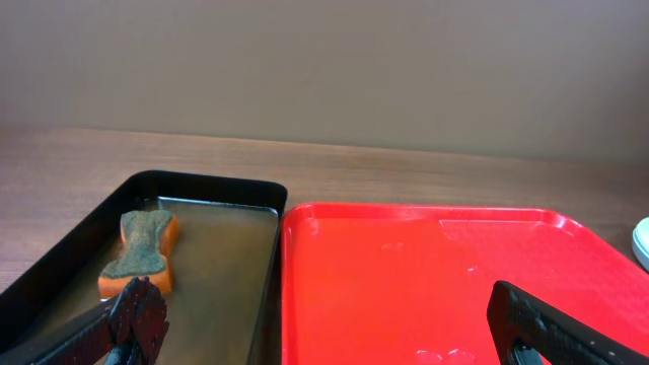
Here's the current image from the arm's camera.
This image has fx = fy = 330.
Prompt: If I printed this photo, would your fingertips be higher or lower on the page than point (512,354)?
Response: Higher.

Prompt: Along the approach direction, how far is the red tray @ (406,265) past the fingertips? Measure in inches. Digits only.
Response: 8.3

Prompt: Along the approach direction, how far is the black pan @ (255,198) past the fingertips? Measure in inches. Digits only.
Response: 11.4

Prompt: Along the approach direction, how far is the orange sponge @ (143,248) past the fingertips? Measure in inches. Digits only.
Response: 6.6

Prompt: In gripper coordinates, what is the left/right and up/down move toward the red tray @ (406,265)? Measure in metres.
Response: right 0.088 / down 0.165

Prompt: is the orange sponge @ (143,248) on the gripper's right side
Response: No.

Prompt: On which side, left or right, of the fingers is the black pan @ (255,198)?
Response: left

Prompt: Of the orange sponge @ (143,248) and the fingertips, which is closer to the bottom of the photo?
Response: The fingertips.

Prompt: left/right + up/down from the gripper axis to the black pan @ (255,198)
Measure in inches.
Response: left 3.4 / down 4.9

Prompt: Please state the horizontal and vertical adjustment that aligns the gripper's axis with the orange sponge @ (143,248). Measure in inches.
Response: left 6.5 / down 4.4

